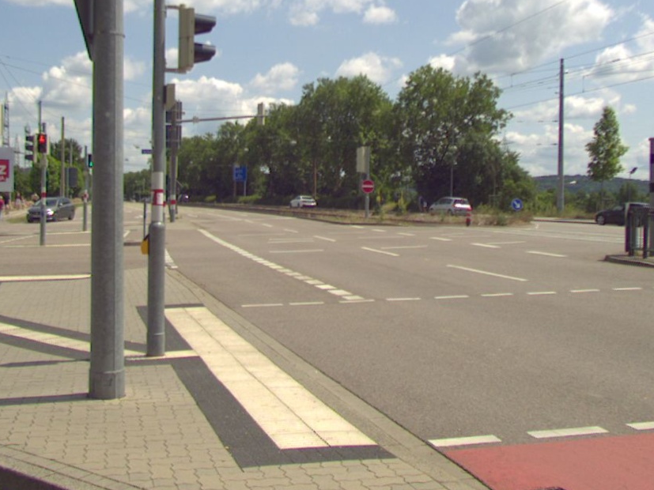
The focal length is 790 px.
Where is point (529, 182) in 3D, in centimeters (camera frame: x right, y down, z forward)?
(1951, -604, 7829)

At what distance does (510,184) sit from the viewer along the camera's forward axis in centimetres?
6921

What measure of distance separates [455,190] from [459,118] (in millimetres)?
6752

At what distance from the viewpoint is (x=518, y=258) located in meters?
19.0

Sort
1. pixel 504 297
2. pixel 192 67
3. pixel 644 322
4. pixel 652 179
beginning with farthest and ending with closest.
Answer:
pixel 652 179
pixel 504 297
pixel 644 322
pixel 192 67

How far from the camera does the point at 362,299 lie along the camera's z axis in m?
11.6

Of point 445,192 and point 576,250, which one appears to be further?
point 445,192

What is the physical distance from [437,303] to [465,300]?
53 centimetres

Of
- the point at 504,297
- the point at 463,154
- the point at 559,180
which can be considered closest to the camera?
the point at 504,297

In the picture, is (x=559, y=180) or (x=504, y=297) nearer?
(x=504, y=297)

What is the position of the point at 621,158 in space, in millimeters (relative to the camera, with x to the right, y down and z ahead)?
(21664, -6335, 60263)

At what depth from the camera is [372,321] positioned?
952 centimetres

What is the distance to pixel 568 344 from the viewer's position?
801 cm

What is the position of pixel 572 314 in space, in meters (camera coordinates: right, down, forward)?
(2.97, 0.80, 9.96)

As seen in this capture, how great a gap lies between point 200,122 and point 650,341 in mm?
34469

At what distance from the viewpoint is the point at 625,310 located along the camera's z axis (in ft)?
33.7

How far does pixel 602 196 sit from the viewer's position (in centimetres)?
6087

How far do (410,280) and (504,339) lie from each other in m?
5.75

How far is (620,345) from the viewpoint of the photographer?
787 centimetres

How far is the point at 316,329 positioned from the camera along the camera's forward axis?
8733 millimetres

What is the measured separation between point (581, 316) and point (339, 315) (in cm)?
287

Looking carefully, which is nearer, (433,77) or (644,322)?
(644,322)

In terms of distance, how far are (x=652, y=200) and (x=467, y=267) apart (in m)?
4.33
